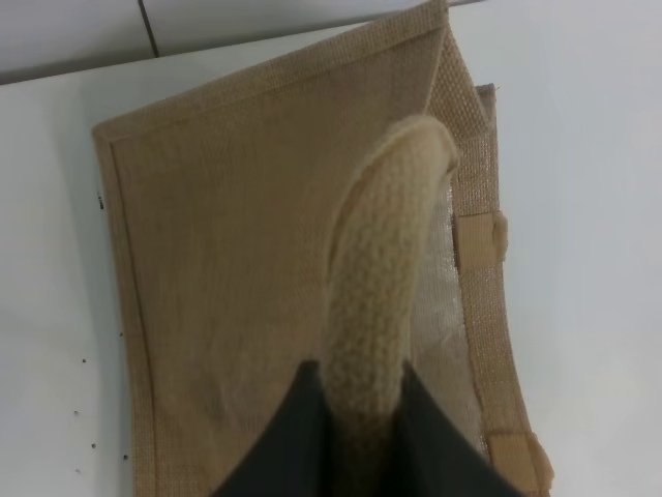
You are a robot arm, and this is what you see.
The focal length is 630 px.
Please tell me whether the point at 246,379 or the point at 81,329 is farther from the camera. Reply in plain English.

The farther one is the point at 81,329.

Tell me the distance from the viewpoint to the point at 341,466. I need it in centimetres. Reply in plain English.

9.5 cm, roughly.

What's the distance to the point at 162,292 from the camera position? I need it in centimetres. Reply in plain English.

The depth is 42.6 cm.

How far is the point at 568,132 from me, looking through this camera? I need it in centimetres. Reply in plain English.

About 46.9 cm.

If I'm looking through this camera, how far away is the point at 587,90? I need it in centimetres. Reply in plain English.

Around 47.7 cm.

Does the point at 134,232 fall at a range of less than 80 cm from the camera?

yes

